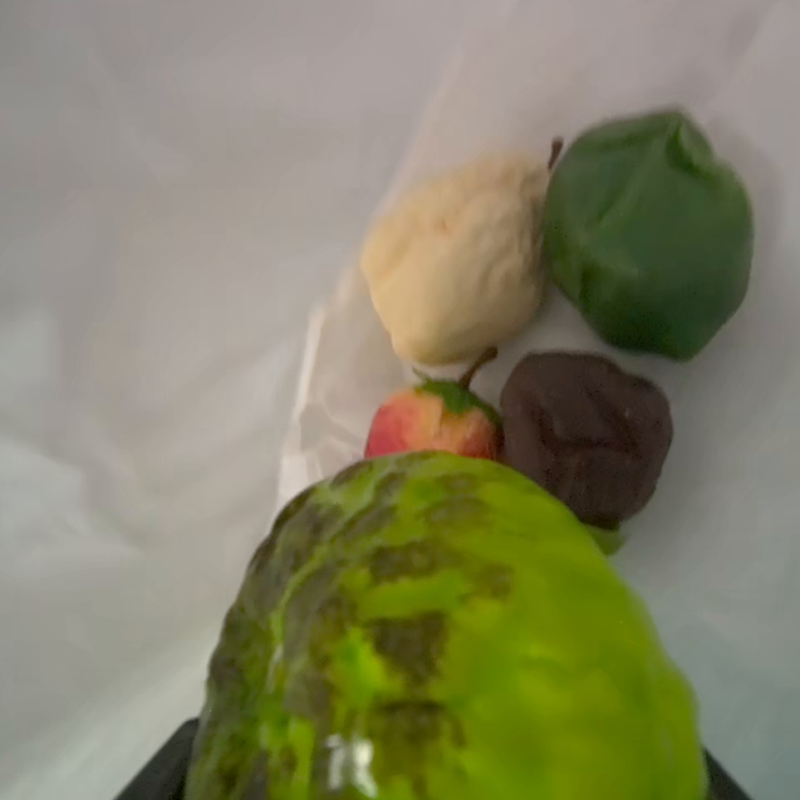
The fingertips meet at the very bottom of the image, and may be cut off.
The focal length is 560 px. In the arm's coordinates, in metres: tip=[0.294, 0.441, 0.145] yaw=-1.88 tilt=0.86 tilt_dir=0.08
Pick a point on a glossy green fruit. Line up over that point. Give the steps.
Glossy green fruit: at (444, 709)
Spot straight below the gripper: (434, 758)
Offset right in the picture ≈ 0.016 m
Offset up in the picture ≈ 0.011 m
Picture right, in the arm's axes = (cos(yaw), sin(yaw)) = (cos(-1.88), sin(-1.88)) = (-0.304, -0.953)
Picture up, in the arm's axes = (-sin(yaw), cos(yaw)) = (0.953, -0.304)
Move = offset right * picture right + offset up * picture up = 0.016 * (-0.304, -0.953) + 0.011 * (0.953, -0.304) = (0.006, -0.019) m
Goal = tip + move = (0.294, 0.441) + (0.006, -0.019) = (0.300, 0.422) m
Length of the move = sqrt(0.006^2 + (-0.019)^2) = 0.01992 m
Already lined up (within 0.02 m)? 0.01992 < 0.02, so yes
